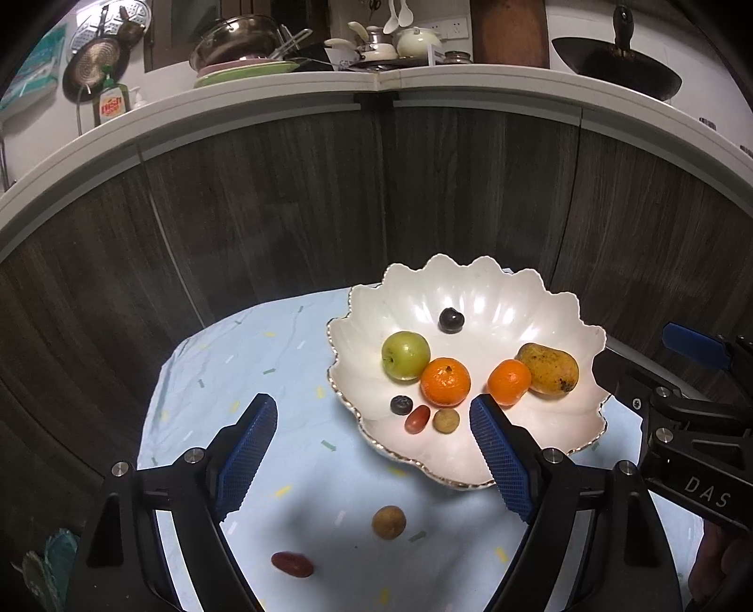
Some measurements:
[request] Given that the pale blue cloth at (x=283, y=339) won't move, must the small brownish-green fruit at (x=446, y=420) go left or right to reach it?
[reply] left
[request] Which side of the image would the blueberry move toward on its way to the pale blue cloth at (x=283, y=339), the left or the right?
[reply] left
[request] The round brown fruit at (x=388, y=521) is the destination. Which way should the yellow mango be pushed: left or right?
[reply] left
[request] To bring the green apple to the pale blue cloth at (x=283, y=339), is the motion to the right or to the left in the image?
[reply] left
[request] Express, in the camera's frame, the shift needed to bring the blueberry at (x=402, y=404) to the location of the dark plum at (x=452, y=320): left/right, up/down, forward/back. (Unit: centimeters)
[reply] right 6.5 / up 7.7 / forward 7.2
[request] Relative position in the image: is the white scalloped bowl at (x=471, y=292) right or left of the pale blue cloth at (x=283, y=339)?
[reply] right
